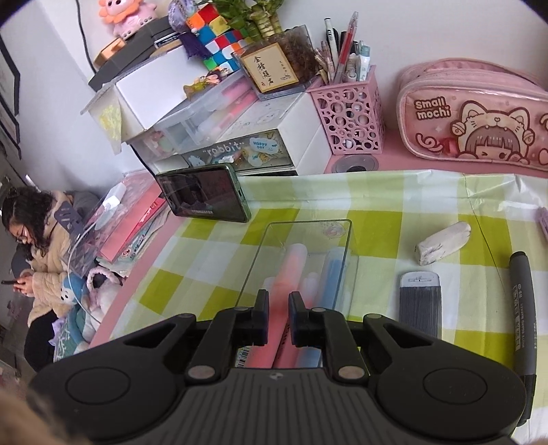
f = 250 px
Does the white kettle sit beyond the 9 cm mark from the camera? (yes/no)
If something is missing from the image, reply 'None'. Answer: None
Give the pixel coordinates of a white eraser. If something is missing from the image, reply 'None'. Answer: 444,243
